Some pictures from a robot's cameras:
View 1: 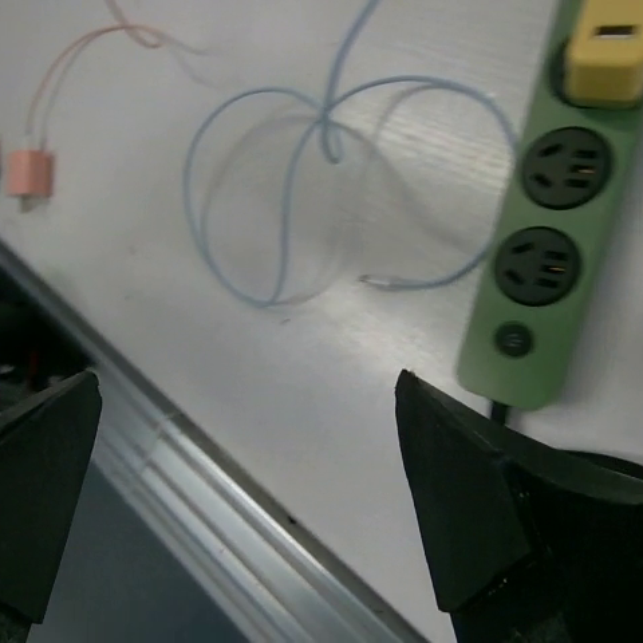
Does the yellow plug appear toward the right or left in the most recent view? right
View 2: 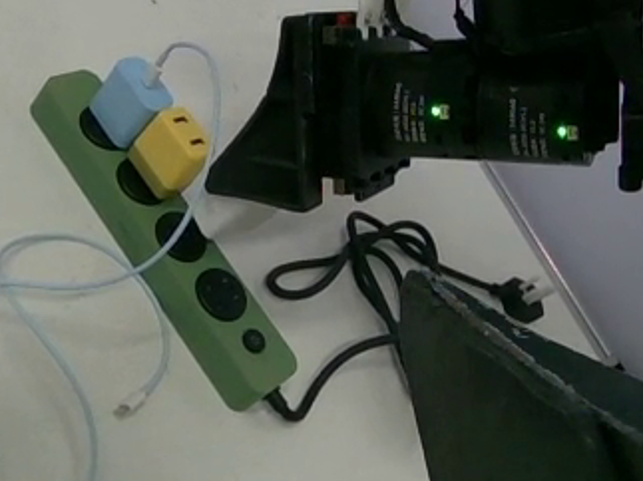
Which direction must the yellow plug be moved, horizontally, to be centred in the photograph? right
